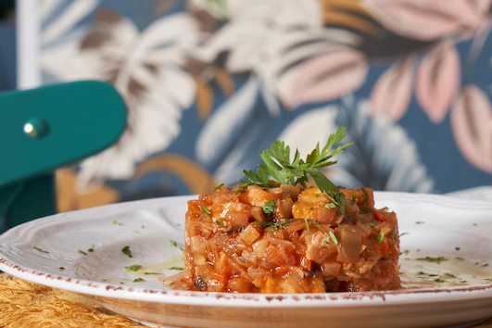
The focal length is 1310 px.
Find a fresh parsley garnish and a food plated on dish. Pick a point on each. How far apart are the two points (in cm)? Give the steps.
Fresh parsley garnish: pixel (299, 168), depth ≈ 55.3 cm
Food plated on dish: pixel (290, 232), depth ≈ 52.7 cm
Gap across the image ≈ 2.7 cm
Depth gap = 55.3 - 52.7 = 2.6 cm
Straight-line distance = √(gap across the image² + depth gap²) = √(2.7² + 2.6²) = 3.7 cm
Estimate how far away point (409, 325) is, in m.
0.484
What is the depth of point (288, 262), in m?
0.523
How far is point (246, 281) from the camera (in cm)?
53.5
